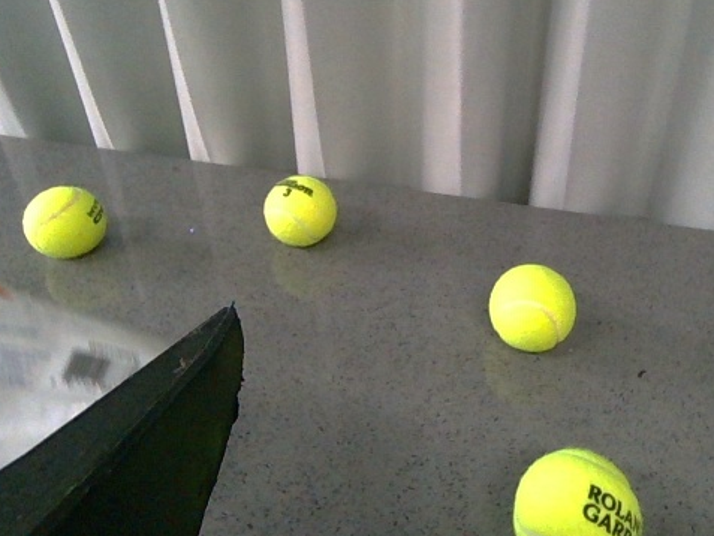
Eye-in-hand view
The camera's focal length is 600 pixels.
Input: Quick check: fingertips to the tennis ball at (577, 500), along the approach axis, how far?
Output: Close to 10.6 centimeters.
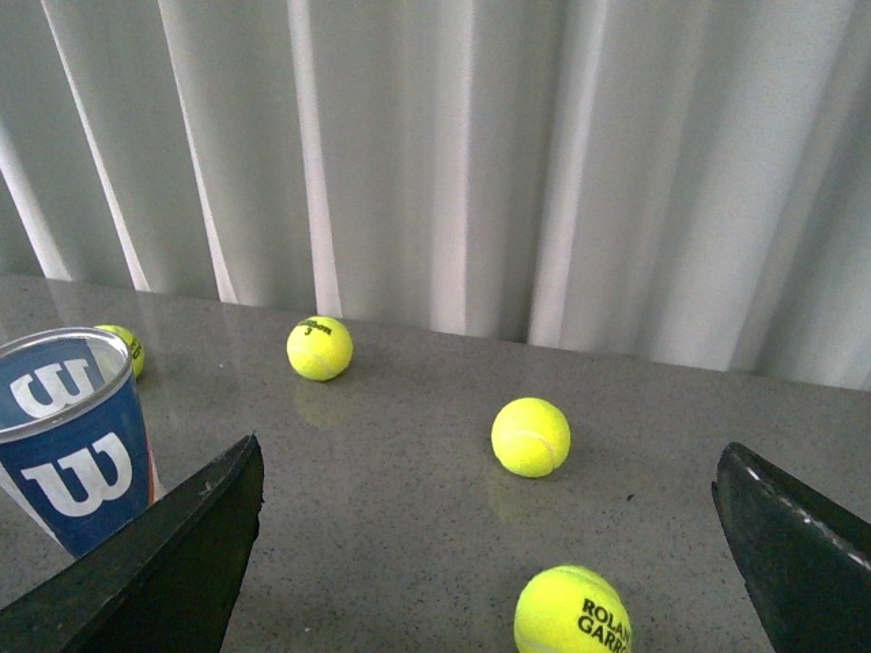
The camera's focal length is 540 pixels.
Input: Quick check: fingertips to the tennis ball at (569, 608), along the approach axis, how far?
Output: Close to 10.7 centimeters.
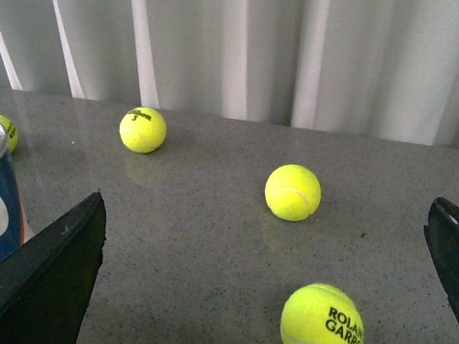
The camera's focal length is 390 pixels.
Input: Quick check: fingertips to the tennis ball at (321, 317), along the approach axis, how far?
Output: Close to 10.5 centimeters.
